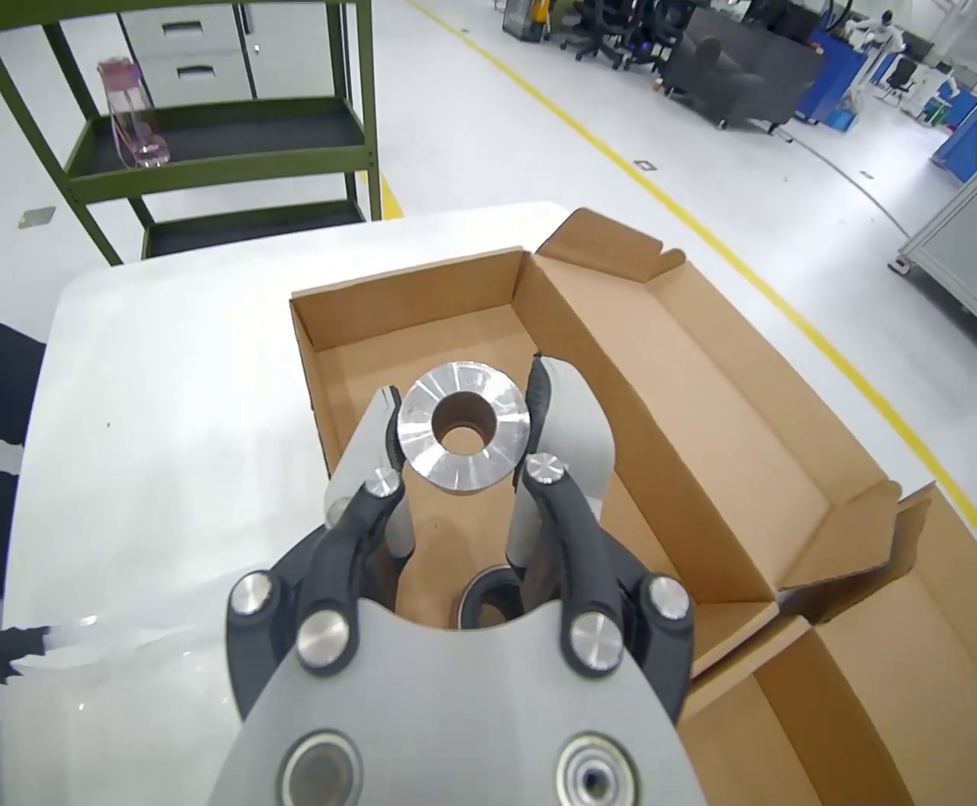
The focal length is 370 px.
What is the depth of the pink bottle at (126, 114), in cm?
75.8
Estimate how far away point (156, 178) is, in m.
0.71
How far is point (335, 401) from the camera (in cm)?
30.3
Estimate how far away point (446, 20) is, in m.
3.29
